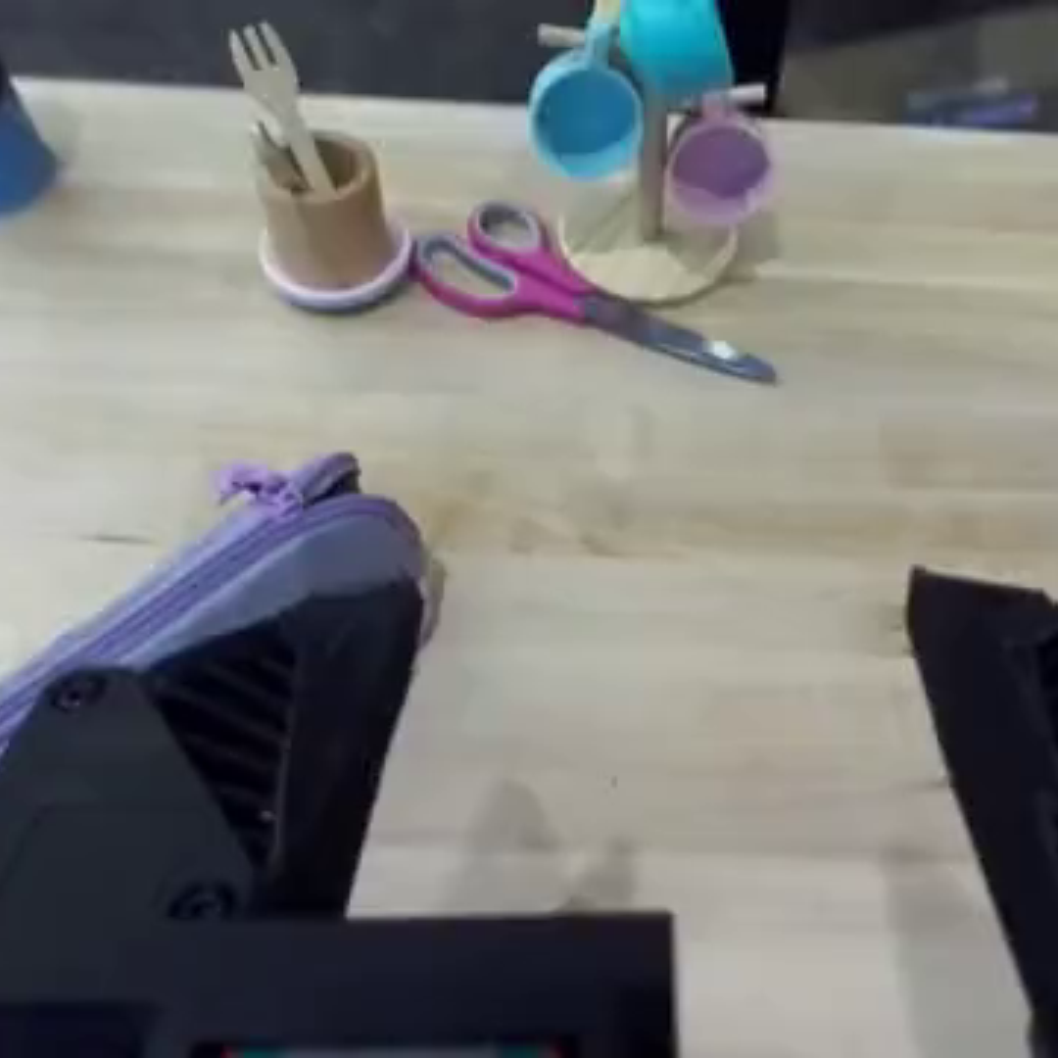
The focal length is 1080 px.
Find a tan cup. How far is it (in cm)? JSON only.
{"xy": [327, 224], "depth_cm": 52.8}
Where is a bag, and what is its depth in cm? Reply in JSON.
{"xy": [321, 539], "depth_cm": 39.6}
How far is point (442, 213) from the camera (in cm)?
61.6
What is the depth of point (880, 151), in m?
0.66
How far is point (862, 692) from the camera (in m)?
0.48
